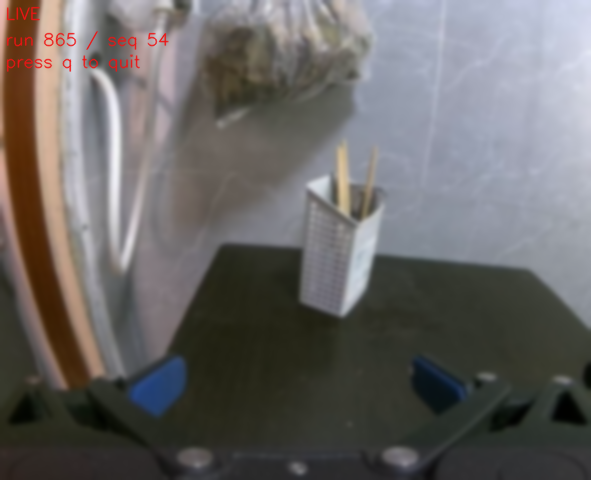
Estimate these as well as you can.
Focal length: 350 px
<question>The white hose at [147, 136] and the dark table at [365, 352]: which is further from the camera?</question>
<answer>the white hose</answer>
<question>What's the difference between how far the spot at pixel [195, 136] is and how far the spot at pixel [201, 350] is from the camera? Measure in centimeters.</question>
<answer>approximately 21.6 cm</answer>
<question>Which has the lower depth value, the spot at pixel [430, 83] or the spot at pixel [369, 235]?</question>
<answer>the spot at pixel [369, 235]</answer>
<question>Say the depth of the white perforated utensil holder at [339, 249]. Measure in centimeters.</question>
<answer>approximately 44.9 cm</answer>
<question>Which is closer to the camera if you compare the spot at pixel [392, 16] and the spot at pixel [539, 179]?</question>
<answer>the spot at pixel [392, 16]</answer>
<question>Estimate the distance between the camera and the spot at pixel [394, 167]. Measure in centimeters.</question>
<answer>approximately 62.3 cm</answer>
